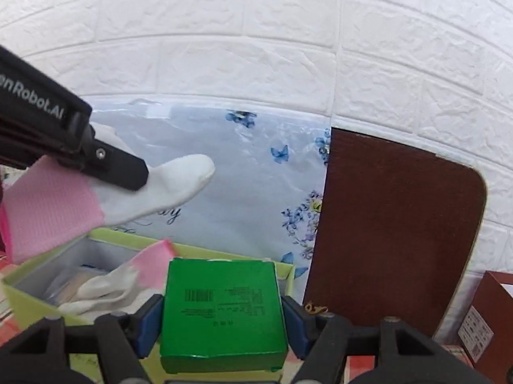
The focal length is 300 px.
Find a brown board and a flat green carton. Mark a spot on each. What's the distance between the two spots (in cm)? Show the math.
Brown board: at (392, 230), depth ≈ 28.9 cm
Flat green carton: at (222, 313), depth ≈ 12.6 cm
Gap across the image ≈ 19.1 cm
Depth gap = 28.9 − 12.6 = 16.3 cm
Total distance = √(gap across the image² + depth gap²) = √(19.1² + 16.3²) = 25.1 cm
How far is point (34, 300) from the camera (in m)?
0.225
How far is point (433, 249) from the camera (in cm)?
28.2
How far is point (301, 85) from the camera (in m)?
0.284
